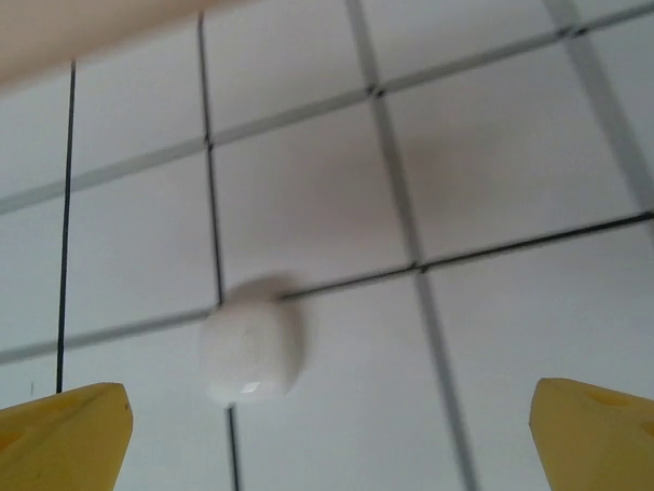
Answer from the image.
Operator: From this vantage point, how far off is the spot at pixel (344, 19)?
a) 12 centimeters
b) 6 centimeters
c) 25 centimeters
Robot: c)
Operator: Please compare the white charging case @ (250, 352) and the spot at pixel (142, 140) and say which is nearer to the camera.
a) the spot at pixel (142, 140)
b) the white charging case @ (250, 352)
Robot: b)
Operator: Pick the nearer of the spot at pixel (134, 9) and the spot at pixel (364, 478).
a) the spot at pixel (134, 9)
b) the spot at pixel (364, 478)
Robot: b)
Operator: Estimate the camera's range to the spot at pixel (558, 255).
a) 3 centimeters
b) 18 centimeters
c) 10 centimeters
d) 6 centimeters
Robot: b)
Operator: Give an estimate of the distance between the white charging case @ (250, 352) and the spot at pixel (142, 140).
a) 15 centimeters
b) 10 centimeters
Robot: a)
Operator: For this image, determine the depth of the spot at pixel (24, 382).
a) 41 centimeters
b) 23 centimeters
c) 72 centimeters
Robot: b)
